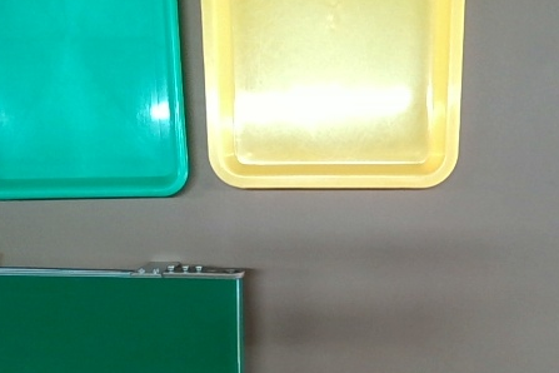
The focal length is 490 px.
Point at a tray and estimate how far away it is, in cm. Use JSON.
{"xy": [332, 53], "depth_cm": 51.6}
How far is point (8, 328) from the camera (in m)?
0.505
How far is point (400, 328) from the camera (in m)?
0.573
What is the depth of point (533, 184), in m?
0.540
